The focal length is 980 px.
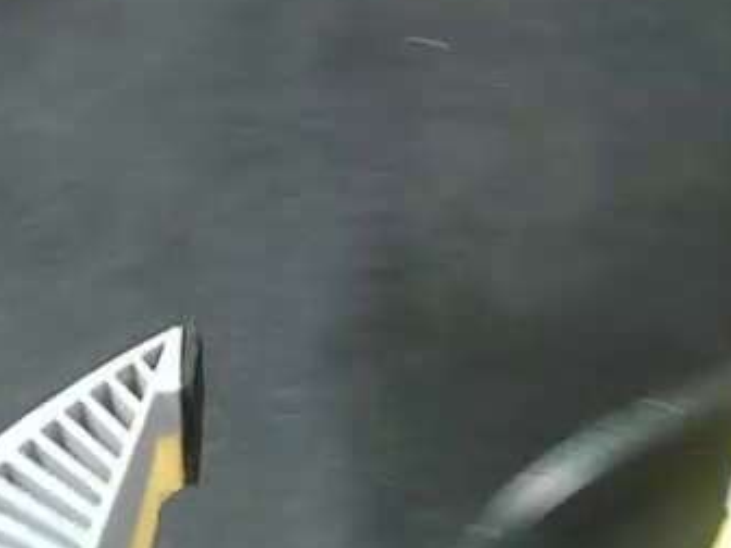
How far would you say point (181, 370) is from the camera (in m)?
0.12

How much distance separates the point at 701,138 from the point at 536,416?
0.05 meters

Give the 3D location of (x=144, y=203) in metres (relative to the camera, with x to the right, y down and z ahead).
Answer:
(-0.044, -0.014, 0.193)

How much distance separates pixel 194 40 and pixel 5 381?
80 millimetres

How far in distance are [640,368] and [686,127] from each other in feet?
0.13

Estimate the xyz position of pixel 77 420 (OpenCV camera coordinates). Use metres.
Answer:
(-0.033, 0.017, 0.112)

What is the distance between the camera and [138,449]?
10.7 cm

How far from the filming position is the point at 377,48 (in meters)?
0.18

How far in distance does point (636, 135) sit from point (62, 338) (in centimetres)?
11.5

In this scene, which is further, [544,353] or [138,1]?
[138,1]

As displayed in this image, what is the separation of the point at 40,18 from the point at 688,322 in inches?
5.77

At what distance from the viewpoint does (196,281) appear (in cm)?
18.6

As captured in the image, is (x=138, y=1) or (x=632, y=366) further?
(x=138, y=1)

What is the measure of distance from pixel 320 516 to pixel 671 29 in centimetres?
10.0

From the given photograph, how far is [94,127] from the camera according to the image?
0.657 ft

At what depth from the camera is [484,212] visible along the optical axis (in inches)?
6.72

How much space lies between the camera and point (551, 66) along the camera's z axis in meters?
0.17

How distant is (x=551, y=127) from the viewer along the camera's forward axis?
0.556 feet

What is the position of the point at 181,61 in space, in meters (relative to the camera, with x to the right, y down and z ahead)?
(-0.037, -0.043, 0.196)

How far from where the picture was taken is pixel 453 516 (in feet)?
0.54
